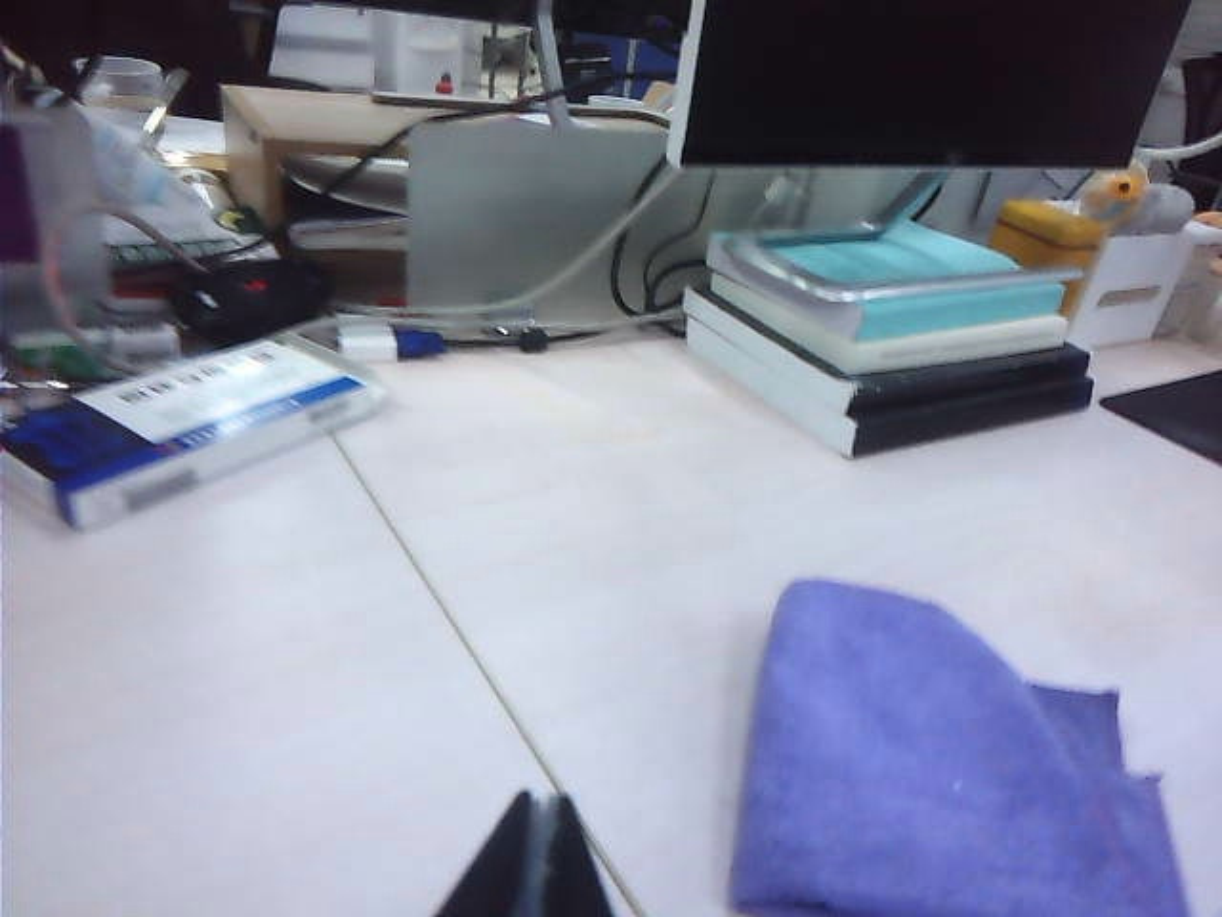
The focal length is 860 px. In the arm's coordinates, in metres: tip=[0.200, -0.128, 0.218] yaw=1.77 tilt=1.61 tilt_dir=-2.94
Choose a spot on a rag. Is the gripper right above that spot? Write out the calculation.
Rag: pixel (917, 765)
Spot straight below the gripper: below the image
Gap right in the image ≈ 0.140 m
Gap up in the image ≈ 0.193 m
Image right, in the arm's axes = (cos(yaw), sin(yaw)) = (cos(1.77), sin(1.77)) = (-0.198, 0.980)
Image up, in the arm's axes = (-sin(yaw), cos(yaw)) = (-0.980, -0.198)
Move = gap right * image right + gap up * image up = 0.140 * (-0.198, 0.980) + 0.193 * (-0.980, -0.198) = (-0.217, 0.099) m
New position = tip + move = (0.200, -0.128) + (-0.217, 0.099) = (-0.017, -0.029) m
Distance to move = sqrt((-0.217)^2 + 0.099^2) = 0.239 m
Lined up (within 0.02 m)? 0.239 >= 0.02, so no
